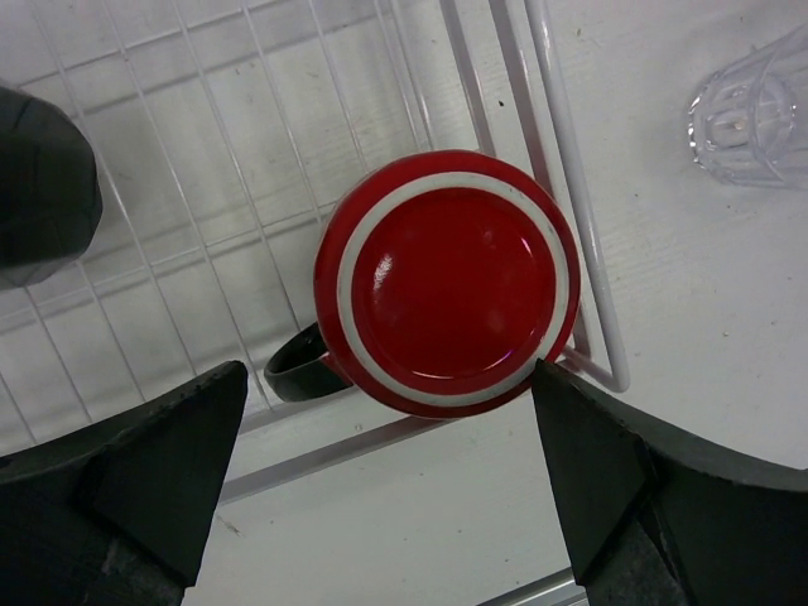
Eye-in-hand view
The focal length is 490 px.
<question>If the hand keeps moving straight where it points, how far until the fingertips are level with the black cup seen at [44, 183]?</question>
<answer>approximately 2.6 in</answer>
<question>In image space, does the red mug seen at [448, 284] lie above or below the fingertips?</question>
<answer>above</answer>
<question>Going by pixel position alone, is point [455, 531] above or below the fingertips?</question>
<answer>below</answer>
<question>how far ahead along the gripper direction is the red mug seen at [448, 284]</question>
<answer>approximately 0.8 in</answer>
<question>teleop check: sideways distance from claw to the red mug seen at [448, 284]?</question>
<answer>right: 0.7 in</answer>
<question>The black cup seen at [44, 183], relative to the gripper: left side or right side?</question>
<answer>left</answer>
